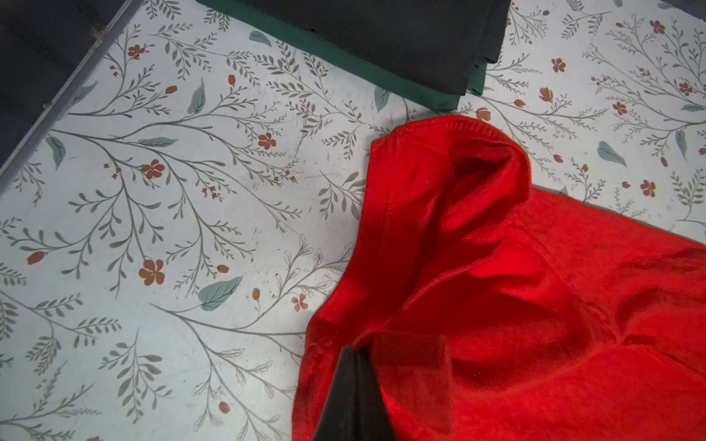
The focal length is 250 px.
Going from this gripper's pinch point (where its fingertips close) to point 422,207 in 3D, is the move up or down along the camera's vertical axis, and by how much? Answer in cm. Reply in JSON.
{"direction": "up", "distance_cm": 6.1}

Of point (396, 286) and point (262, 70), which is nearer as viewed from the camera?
point (396, 286)

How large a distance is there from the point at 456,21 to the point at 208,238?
0.254 metres

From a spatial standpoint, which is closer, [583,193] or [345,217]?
[345,217]

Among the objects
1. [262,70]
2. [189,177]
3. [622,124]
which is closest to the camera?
[189,177]

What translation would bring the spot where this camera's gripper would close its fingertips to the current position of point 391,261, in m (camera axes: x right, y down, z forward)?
(0.031, -0.021, 0.104)

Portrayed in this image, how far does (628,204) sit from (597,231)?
56 mm

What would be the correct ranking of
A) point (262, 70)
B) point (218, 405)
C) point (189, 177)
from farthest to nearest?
point (262, 70), point (189, 177), point (218, 405)

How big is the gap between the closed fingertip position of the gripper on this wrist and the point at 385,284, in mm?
103

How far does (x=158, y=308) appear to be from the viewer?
178 millimetres

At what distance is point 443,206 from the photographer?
0.681 feet

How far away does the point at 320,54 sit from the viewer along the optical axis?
22.5cm

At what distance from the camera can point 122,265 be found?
0.595ft

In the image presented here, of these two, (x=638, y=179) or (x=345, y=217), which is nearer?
(x=345, y=217)

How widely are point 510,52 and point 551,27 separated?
6.2cm

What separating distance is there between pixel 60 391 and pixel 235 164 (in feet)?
0.594

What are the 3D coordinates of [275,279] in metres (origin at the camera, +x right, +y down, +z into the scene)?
(-0.059, 0.042, 0.189)

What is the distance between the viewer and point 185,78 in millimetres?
215

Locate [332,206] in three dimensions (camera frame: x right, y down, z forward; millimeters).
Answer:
(-17, -11, 205)

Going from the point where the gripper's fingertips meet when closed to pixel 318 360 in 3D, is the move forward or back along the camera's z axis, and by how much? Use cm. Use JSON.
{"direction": "forward", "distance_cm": 7.8}

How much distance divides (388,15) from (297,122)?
106 mm

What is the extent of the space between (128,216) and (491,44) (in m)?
0.318

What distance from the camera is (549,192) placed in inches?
8.70

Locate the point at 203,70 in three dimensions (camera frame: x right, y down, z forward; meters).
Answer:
(-0.132, -0.124, 0.219)

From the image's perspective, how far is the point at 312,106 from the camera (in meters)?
0.222

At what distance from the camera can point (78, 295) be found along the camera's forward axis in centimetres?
17.4

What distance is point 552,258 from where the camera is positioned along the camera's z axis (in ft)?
0.675
